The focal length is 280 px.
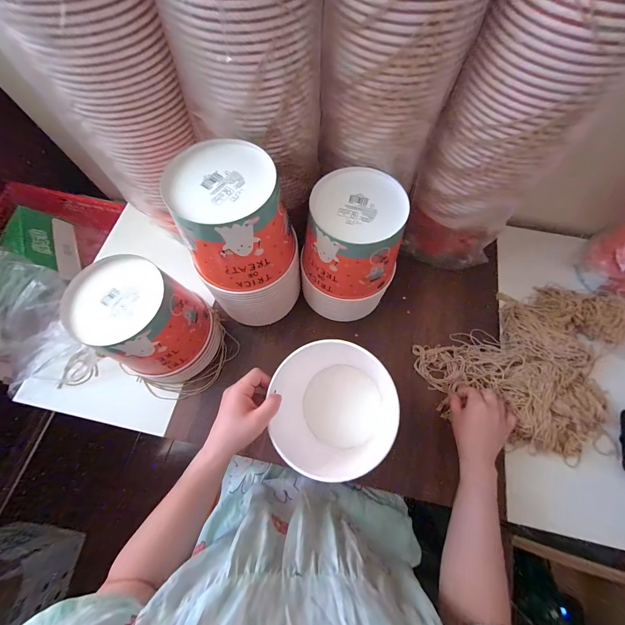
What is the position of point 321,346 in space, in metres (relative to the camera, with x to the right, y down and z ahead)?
(0.016, 0.058, 0.471)

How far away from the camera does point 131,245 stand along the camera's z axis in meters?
0.66

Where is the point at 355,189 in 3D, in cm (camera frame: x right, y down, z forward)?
(5.9, -17.0, 38.6)

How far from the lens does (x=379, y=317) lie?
0.55 metres

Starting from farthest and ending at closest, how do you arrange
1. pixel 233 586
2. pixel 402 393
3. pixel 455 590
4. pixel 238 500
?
pixel 402 393 → pixel 238 500 → pixel 455 590 → pixel 233 586

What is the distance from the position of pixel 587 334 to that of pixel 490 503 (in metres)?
0.39

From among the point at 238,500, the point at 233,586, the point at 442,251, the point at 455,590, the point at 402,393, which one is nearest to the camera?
the point at 233,586

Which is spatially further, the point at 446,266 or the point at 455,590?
the point at 446,266

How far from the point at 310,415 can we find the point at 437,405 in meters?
0.22

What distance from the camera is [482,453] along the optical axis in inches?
15.50

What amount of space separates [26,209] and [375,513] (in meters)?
0.98

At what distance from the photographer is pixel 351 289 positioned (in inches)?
17.11

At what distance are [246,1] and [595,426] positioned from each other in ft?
2.40

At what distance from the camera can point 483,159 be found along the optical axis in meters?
0.35

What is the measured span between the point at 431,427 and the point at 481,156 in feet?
1.37

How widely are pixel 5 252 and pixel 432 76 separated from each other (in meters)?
0.82

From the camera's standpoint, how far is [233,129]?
1.145 feet

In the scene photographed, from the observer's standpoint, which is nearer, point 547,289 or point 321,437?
point 321,437

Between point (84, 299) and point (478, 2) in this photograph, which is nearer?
point (478, 2)

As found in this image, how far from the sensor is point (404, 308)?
0.56 metres

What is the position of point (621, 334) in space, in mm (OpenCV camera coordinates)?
(546, 39, 492)

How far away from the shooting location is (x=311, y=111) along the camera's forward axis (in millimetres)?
355

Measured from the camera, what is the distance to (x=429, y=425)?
0.48m
